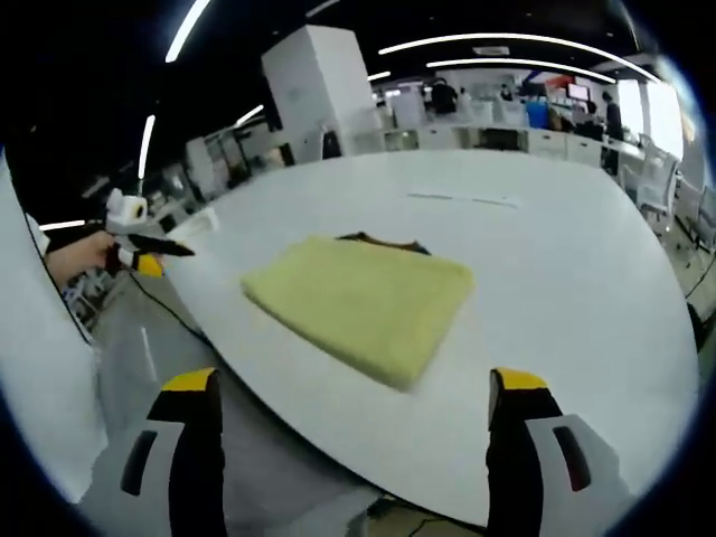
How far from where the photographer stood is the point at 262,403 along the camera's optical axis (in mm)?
239

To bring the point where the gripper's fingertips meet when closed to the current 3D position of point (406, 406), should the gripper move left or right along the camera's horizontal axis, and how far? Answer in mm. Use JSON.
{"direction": "right", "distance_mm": 40}

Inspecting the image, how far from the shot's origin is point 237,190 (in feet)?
5.363

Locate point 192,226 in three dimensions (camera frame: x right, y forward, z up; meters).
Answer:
(-0.929, 1.135, 0.246)

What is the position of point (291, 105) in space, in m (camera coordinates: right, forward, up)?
(-0.893, 2.745, 2.344)

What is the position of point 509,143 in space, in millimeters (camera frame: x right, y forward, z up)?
(2075, 2342, 1672)

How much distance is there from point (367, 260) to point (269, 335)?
0.655 ft

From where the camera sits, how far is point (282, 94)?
2679 mm

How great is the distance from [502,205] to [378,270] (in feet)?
1.131

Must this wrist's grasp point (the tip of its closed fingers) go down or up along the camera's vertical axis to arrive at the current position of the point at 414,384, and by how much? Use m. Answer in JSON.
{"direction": "down", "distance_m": 0.062}

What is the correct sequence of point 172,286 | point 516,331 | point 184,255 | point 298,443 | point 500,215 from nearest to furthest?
1. point 298,443
2. point 516,331
3. point 184,255
4. point 500,215
5. point 172,286

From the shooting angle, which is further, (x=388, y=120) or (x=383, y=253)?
(x=388, y=120)

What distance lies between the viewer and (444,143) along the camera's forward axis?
209.7 centimetres

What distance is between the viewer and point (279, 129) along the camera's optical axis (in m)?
3.156

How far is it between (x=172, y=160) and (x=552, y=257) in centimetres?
646.1

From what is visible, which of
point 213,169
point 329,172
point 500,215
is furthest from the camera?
point 213,169

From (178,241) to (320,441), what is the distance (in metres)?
1.259

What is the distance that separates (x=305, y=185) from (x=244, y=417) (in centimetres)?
96.0

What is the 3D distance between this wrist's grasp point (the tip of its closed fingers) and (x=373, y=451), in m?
0.120

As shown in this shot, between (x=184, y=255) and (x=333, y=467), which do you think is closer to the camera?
(x=333, y=467)

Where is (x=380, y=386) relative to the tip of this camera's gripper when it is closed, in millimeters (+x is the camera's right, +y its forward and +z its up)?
(17, 98, -67)

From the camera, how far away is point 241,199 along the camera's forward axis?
123.9cm

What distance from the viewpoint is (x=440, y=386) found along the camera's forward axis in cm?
20.7

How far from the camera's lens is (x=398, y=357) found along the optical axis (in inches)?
9.51

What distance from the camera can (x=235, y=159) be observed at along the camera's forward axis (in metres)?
5.249

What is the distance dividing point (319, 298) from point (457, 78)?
8252 millimetres
